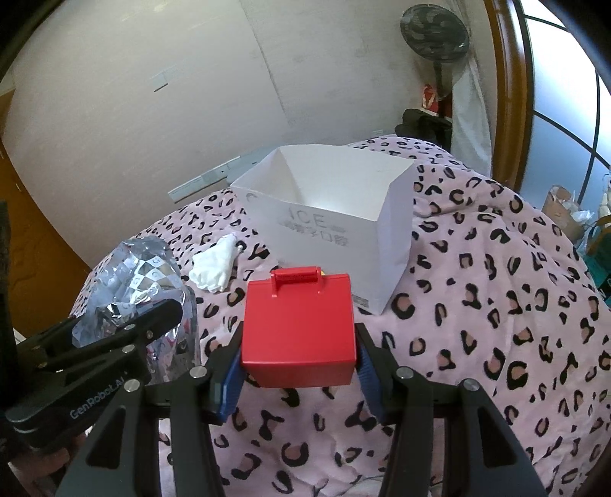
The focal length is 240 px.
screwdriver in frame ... no
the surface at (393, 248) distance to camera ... 243 millimeters
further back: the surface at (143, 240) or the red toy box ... the surface at (143, 240)
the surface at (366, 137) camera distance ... 1231 millimeters
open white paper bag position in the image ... (328, 237)
